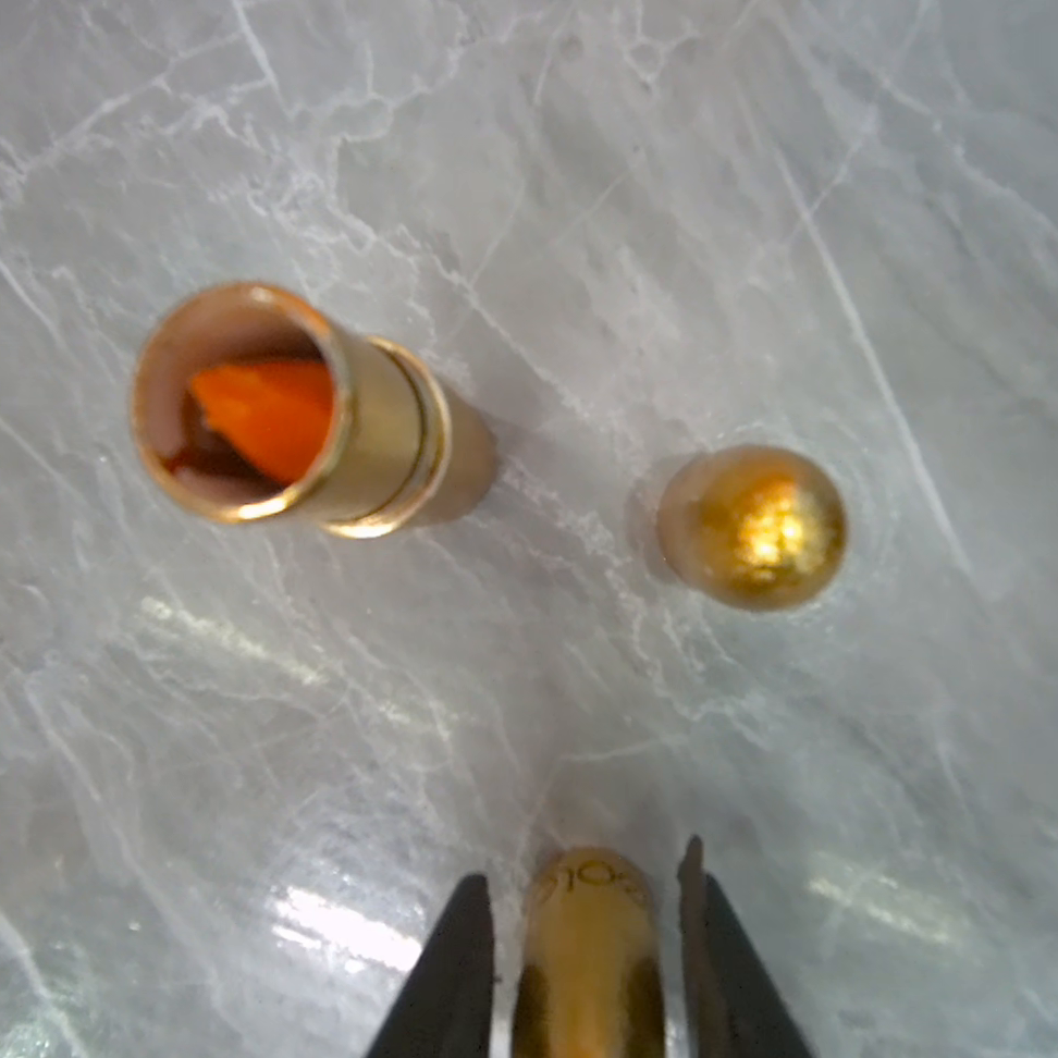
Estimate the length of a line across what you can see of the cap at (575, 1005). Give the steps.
Physical size ≈ 1.6 cm
Endpoints: (516, 1005), (663, 1005)
Size in pixels = 663 - 516 = 147 px
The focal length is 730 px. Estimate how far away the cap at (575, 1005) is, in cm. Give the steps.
Distance = focal length * physical size / size in pixels = 730 * 1.6 / 147 = 7.9 cm
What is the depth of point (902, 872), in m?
0.11
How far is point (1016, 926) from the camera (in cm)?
10.6
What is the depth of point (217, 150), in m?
0.11
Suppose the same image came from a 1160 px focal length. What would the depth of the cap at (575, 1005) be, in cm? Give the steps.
Distance = focal length * physical size / size in pixels = 1160 * 1.6 / 147 = 12.6 cm
